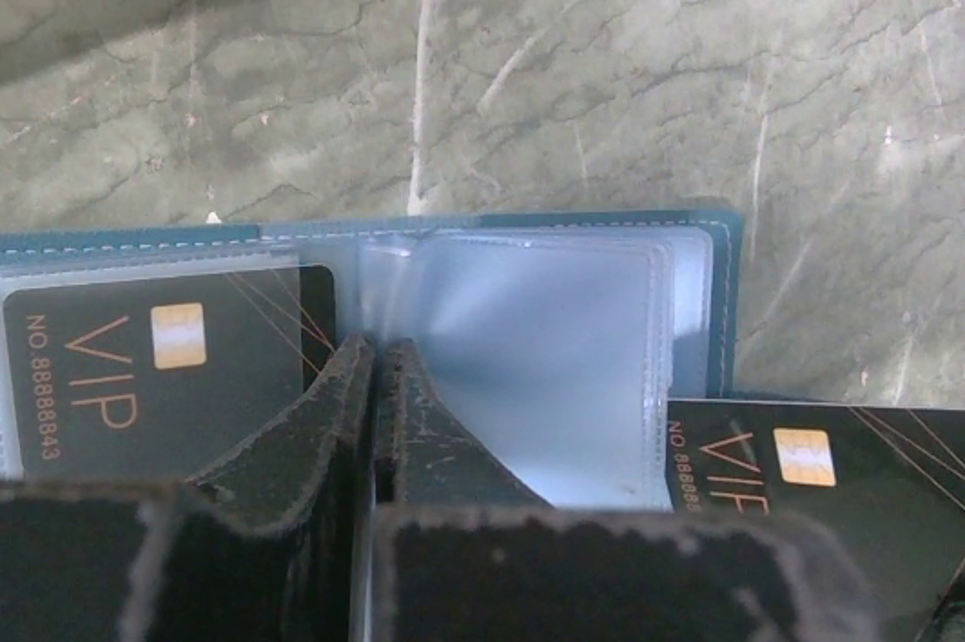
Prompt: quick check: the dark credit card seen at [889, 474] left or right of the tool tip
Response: Right.

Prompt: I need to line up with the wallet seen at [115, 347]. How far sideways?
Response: Left 44 mm.

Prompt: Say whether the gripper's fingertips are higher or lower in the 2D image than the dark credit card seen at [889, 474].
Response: Higher.

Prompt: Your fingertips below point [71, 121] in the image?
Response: Yes.

